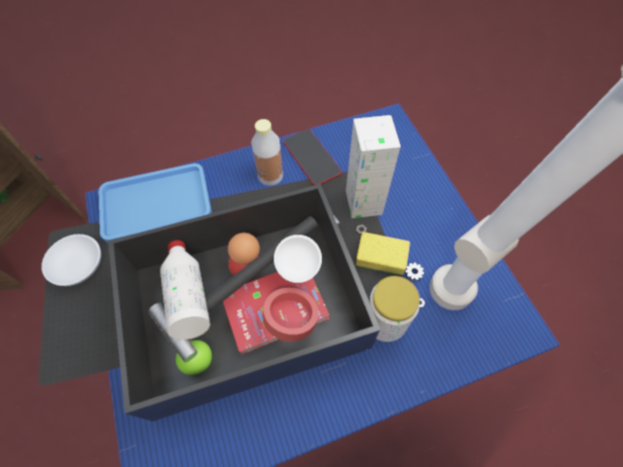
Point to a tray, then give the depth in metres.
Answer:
[152,200], 0.930 metres

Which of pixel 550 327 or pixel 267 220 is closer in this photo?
pixel 267 220

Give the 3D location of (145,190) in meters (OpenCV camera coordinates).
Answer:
(-0.374, -0.098, 0.944)

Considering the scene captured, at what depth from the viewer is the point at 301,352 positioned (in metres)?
0.648

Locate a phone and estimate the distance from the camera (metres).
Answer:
(311, 158), 0.980 metres

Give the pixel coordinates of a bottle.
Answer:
(267, 154)

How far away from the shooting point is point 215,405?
28.50 inches

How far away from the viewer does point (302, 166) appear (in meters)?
0.967

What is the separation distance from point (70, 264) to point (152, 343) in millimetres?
256

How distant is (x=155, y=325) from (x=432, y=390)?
0.521 metres

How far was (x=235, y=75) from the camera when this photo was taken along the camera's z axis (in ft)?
7.800

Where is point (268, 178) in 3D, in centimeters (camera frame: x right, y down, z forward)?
(-9.6, -12.2, 93.0)

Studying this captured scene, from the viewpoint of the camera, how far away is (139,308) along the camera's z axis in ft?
2.590

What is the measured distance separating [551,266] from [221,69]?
1.980 metres

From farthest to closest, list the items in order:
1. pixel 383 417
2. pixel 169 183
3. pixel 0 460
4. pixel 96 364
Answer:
pixel 0 460 → pixel 169 183 → pixel 96 364 → pixel 383 417

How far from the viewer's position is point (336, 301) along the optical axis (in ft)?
2.664

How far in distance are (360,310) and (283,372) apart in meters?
0.167

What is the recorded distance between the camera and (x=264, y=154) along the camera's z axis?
0.858 meters

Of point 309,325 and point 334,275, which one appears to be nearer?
point 309,325

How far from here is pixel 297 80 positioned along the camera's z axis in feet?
7.724
